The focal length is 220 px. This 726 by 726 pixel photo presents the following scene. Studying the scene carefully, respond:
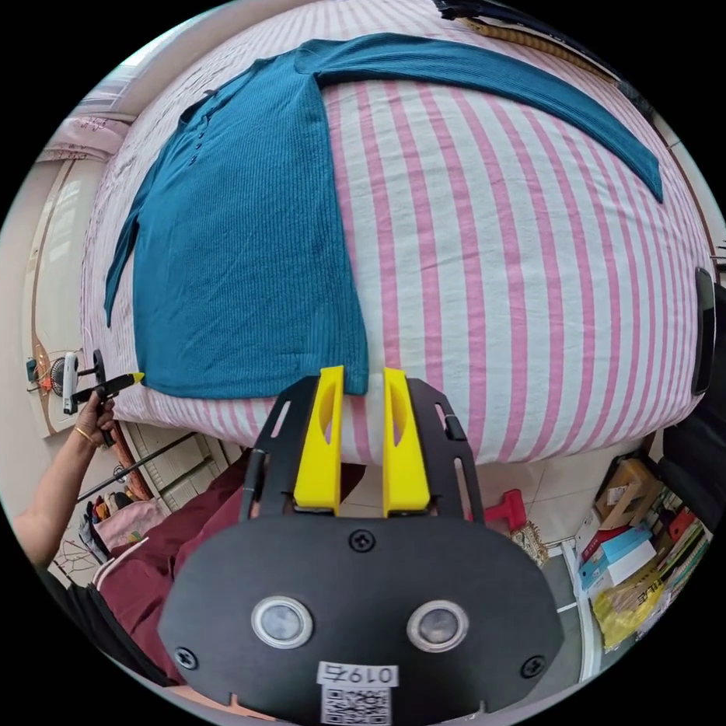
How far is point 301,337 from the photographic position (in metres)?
0.190

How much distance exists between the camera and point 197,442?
3.687 ft

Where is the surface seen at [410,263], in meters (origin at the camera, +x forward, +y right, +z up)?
(0.158, 0.036, 0.077)

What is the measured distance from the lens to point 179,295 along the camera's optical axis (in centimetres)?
24.1

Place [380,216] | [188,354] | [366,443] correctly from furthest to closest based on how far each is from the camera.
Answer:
[188,354] → [366,443] → [380,216]

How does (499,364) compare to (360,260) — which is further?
(360,260)

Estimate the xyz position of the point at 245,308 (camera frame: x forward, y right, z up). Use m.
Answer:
(0.206, -0.123, 0.057)

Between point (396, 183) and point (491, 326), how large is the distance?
0.140 meters

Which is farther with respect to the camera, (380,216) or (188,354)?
(188,354)

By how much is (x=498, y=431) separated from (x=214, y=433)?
0.358 meters

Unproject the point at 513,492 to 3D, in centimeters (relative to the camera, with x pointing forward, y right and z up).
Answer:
(71.2, 66.2, -55.8)

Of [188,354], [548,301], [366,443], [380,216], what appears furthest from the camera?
[188,354]

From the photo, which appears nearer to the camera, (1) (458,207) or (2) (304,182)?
(1) (458,207)

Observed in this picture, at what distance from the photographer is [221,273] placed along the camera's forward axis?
21.0cm

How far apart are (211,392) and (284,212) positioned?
0.225 m

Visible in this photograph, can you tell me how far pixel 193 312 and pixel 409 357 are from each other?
27.5cm

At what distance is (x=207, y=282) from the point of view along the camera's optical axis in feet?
0.719

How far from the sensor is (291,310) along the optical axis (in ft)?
0.626

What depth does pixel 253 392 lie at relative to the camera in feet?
0.694

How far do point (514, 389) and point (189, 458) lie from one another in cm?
161.8

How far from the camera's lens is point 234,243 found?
199 mm

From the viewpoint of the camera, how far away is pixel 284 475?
0.209 ft

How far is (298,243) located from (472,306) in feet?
0.516
